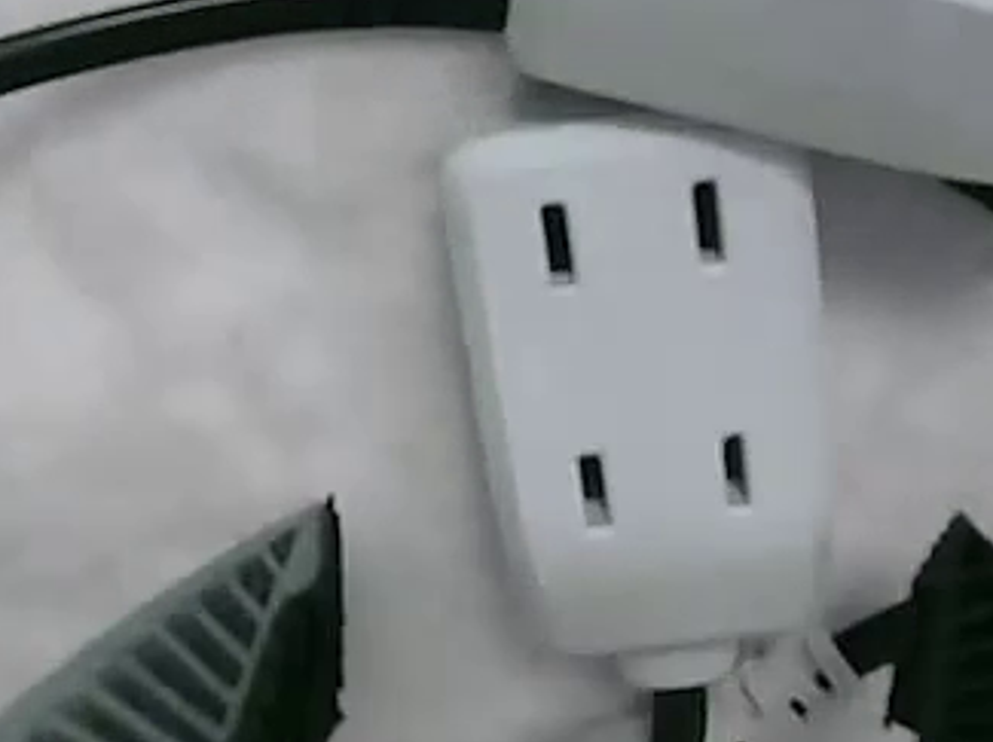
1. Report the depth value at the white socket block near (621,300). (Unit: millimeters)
Its depth is about 107 mm.
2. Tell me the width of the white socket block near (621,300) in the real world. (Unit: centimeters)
2.7 cm wide.
